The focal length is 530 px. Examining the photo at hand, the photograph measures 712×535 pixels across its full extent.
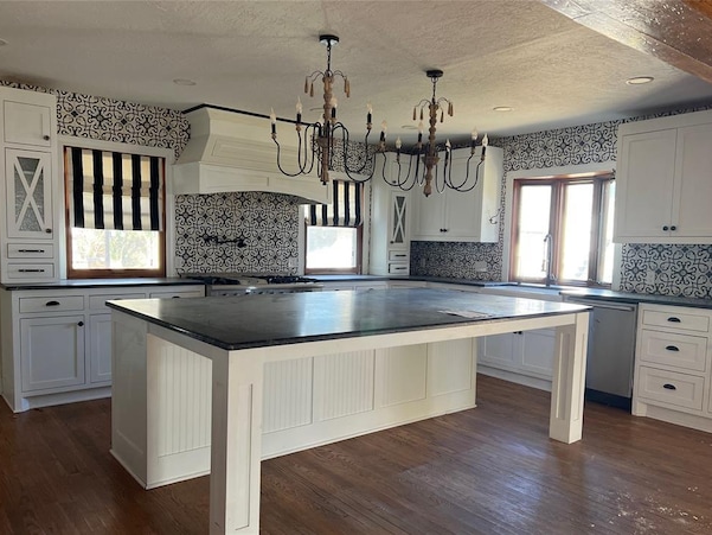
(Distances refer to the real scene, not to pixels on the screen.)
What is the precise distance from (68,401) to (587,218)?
4.82 meters

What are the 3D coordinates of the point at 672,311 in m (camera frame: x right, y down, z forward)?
(2.32, 0.32, 3.92)

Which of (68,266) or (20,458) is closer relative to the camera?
(20,458)

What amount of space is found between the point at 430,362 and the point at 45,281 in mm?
2976

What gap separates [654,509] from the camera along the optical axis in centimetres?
263

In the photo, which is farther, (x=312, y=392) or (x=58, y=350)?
(x=58, y=350)

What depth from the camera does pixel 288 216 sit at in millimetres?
5662

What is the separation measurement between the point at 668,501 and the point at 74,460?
3189 mm

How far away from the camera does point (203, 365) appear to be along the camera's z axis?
9.21 feet

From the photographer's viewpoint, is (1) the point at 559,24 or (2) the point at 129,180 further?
(2) the point at 129,180

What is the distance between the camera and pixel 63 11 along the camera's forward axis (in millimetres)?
2701

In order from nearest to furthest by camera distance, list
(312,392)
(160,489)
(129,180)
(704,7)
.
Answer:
(704,7)
(160,489)
(312,392)
(129,180)

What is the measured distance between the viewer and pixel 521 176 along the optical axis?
18.3 feet

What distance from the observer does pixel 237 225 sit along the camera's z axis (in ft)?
17.3

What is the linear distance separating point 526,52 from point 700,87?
1559 millimetres

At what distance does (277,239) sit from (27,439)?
2.95 metres

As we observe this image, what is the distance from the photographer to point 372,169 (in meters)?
6.29

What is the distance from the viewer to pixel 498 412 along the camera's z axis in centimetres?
411

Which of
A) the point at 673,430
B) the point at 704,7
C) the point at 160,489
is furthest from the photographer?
the point at 673,430

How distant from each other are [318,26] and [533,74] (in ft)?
5.18

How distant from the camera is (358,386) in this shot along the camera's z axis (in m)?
3.46

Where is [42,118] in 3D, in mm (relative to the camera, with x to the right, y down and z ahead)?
(-2341, -1113, 3943)

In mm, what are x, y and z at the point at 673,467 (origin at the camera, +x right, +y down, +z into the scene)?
(1871, 1180, 3146)
